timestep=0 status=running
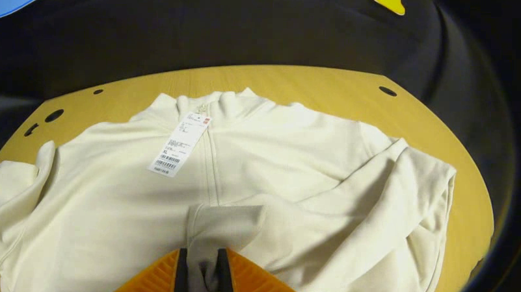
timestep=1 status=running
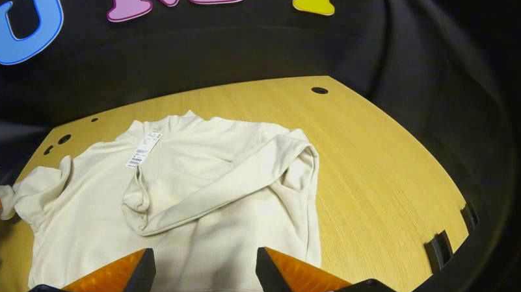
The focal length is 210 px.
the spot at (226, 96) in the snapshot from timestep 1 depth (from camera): 628 mm
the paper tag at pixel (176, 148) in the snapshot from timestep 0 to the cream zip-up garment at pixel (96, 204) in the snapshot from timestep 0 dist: 122 mm
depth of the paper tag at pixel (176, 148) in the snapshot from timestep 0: 238 mm
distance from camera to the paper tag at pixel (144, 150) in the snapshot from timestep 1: 398 mm
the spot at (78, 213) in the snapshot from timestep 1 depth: 248 mm
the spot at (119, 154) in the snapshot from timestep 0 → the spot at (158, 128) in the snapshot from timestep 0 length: 70 mm
